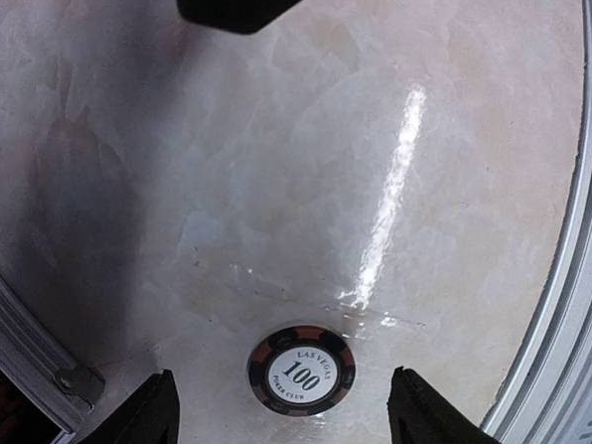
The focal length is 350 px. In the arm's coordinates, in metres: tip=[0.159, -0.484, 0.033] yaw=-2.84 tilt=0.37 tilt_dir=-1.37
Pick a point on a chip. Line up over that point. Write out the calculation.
Chip: at (302, 370)
Where the gripper would land: (279, 350)
Offset right in the image ≈ 0.009 m
Offset up in the image ≈ -0.009 m
Image right, in the arm's axes = (cos(yaw), sin(yaw)) = (cos(-2.84), sin(-2.84)) = (-0.955, -0.297)
Image up, in the arm's axes = (-sin(yaw), cos(yaw)) = (0.297, -0.955)
Move = offset right * image right + offset up * image up = 0.009 * (-0.955, -0.297) + (-0.009) * (0.297, -0.955) = (-0.011, 0.006) m
New position = tip + move = (0.159, -0.484) + (-0.011, 0.006) = (0.148, -0.478) m
Length of the move = sqrt((-0.011)^2 + 0.006^2) = 0.013 m
Lined up to begin with (within 0.02 m)? 0.013 < 0.02, so yes
